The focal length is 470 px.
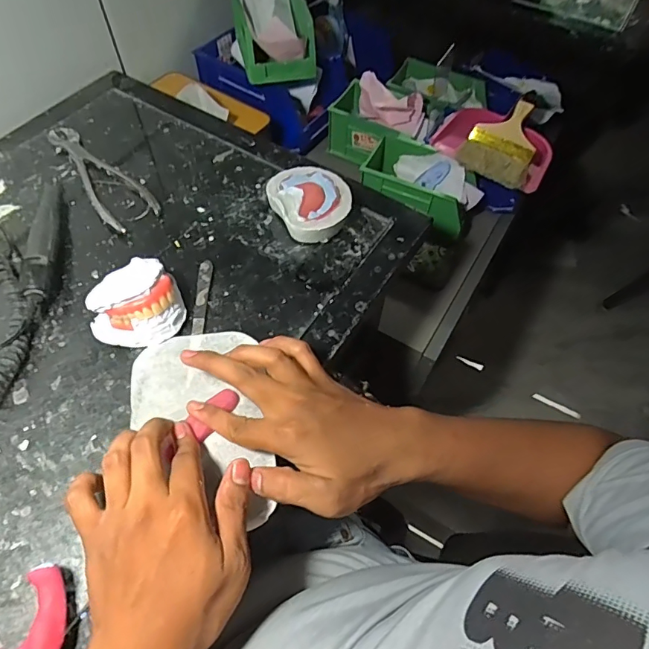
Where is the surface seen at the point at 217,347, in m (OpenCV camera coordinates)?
(-0.096, 0.020, 0.421)

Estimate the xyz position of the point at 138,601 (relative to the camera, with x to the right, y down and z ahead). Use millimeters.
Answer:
(-109, 163, 274)

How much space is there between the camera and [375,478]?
0.35 meters

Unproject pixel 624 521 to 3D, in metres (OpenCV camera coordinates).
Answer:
(0.210, 0.138, 0.327)

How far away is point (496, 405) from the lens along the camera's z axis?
1.23 metres

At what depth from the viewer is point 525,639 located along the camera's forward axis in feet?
0.74

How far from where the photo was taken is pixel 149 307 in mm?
397

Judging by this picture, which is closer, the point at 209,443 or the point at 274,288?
the point at 209,443

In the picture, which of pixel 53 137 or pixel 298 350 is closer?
pixel 298 350

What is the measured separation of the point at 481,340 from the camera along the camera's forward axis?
46.84 inches

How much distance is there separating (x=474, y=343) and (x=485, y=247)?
53.5 centimetres

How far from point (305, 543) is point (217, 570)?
0.660 feet

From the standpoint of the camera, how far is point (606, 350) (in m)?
1.38

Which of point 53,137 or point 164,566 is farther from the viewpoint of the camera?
point 53,137

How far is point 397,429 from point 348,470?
2.07 inches

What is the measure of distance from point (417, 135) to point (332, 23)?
0.898ft

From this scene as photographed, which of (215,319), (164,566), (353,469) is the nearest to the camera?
(164,566)

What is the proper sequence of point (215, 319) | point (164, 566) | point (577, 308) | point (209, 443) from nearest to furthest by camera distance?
point (164, 566) < point (209, 443) < point (215, 319) < point (577, 308)

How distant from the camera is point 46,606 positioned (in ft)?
0.98

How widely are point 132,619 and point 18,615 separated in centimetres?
10.6

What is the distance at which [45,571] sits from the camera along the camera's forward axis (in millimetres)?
305

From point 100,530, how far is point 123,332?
171mm

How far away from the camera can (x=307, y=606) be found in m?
0.34
